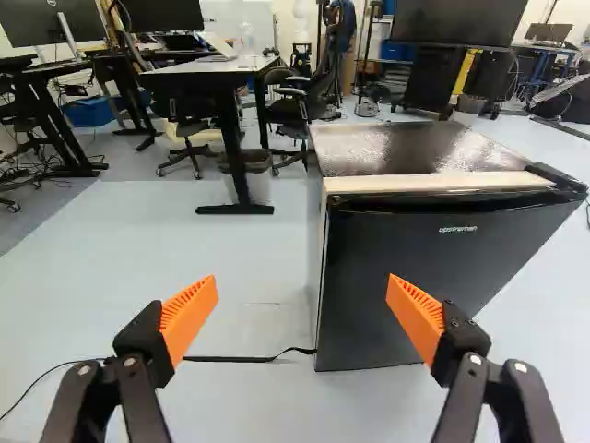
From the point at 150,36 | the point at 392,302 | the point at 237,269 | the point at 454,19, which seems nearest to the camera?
the point at 392,302

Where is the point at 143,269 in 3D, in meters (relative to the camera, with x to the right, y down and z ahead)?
(-0.894, 0.221, 1.213)

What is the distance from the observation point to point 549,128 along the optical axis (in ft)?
11.080

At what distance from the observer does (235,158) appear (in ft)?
4.029

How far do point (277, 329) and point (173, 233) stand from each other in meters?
0.967

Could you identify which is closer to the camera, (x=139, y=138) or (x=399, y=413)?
(x=399, y=413)

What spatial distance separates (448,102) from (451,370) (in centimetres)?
443.7

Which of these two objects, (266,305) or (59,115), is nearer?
(266,305)

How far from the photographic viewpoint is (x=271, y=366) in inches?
33.74

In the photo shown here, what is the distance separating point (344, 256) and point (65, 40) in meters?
2.433

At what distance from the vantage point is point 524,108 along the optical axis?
162.20 inches

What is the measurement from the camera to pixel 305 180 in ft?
6.407

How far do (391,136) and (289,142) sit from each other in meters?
2.261

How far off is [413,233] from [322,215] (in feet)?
0.555

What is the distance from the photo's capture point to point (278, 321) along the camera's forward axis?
993 mm

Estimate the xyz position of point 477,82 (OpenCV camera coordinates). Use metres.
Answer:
(2.710, -2.305, 3.368)

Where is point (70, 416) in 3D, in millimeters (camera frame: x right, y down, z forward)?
(-89, 71, 78)

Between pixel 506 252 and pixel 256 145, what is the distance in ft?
8.565

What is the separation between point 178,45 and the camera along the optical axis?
5.493 feet

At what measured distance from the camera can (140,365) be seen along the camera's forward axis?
0.325ft

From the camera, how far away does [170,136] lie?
2.490 metres

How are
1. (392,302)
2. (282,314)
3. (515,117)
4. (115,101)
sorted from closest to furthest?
1. (392,302)
2. (282,314)
3. (115,101)
4. (515,117)

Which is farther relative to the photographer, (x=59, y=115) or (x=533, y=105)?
(x=533, y=105)
